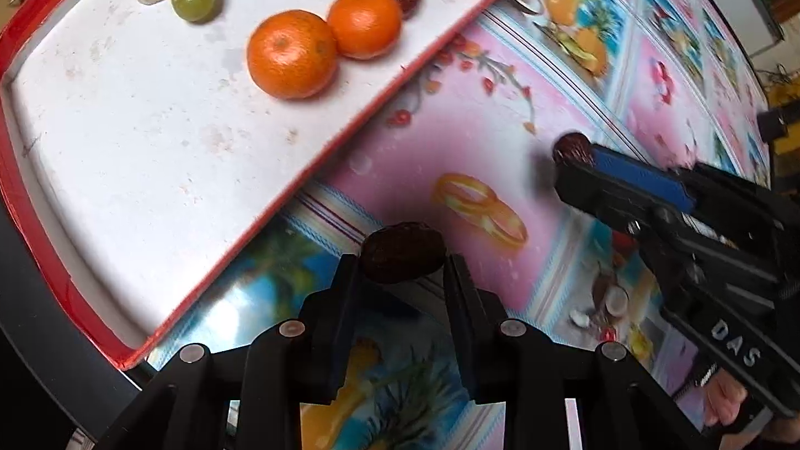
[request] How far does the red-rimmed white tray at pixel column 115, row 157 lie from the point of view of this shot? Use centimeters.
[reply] approx. 11.2cm
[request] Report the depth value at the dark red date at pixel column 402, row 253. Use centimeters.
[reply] approx. 11.7cm
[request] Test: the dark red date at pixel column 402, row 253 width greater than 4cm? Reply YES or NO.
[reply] NO
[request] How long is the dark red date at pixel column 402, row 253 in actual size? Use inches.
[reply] approx. 1.2in
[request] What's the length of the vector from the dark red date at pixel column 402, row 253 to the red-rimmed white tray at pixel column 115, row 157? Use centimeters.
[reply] approx. 13.4cm
